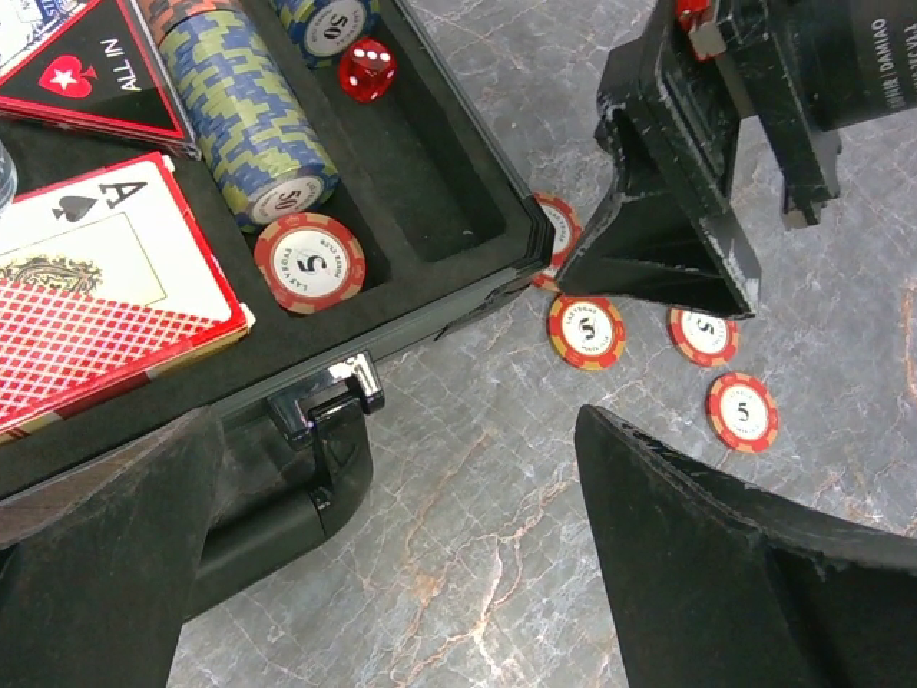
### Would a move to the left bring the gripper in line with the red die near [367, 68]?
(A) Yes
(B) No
(A)

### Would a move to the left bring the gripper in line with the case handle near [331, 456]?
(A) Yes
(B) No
(A)

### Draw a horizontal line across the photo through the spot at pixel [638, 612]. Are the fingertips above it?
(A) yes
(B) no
(A)

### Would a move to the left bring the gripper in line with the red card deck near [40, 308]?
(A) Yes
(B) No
(A)

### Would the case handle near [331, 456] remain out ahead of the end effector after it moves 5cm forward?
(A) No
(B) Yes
(A)

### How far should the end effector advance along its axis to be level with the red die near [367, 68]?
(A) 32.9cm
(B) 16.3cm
(B)

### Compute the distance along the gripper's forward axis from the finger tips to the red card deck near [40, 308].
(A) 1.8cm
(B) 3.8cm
(B)

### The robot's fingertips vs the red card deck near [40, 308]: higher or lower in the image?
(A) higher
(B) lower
(B)

